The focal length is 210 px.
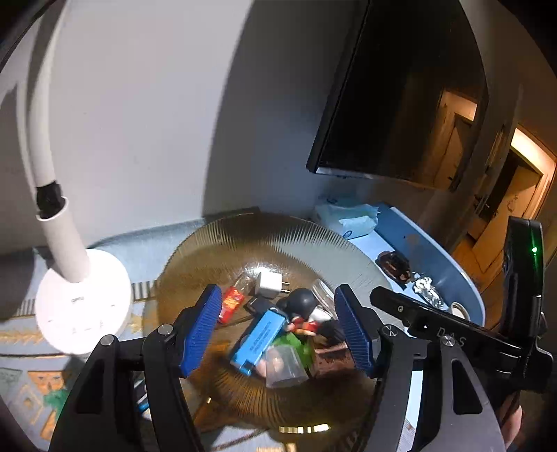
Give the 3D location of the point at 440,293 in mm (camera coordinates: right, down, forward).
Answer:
(376, 142, 367)

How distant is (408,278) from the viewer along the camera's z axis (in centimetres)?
37.7

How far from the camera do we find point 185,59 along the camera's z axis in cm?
16.6

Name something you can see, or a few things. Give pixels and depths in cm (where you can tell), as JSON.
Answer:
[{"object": "blue box", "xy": [259, 337], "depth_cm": 20.2}, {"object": "dark ball", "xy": [301, 301], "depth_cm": 24.6}, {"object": "red packet", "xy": [232, 303], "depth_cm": 24.0}, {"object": "ribbed amber glass plate", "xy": [223, 250]}, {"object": "white plug adapter", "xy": [270, 282], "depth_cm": 26.3}]

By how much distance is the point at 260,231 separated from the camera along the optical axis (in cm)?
29.9

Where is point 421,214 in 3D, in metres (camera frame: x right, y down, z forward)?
(0.781, -0.093, 0.958)

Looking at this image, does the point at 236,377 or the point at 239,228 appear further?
the point at 239,228

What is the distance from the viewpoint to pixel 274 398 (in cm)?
17.2

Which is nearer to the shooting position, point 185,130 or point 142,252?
point 185,130

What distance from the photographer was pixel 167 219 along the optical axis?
295mm

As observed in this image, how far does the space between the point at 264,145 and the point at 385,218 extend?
0.357m

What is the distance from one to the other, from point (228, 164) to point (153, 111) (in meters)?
0.134

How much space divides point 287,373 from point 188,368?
14.7 cm

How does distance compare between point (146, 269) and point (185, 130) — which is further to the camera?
point (146, 269)

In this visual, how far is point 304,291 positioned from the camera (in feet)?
0.835

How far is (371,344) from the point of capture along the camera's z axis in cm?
6.8

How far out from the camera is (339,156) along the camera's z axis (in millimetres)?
240

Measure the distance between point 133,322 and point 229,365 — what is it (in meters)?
0.120
